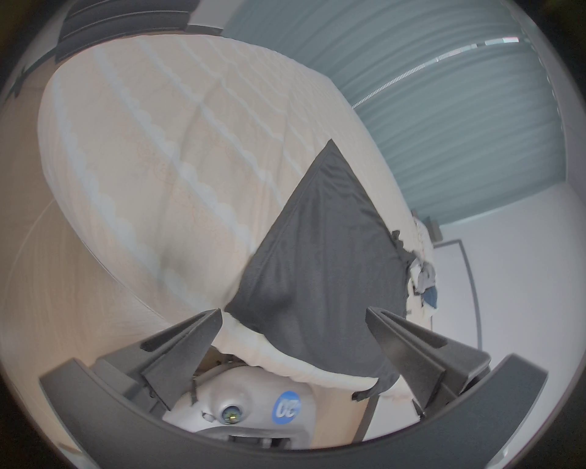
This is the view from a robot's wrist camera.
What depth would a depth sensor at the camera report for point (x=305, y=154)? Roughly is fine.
~27 centimetres
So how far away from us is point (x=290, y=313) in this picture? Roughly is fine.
~15 centimetres
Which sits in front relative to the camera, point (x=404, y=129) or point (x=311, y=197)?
Point (x=311, y=197)
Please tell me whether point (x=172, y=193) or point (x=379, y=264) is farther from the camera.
Point (x=379, y=264)
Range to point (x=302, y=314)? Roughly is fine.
~16 centimetres
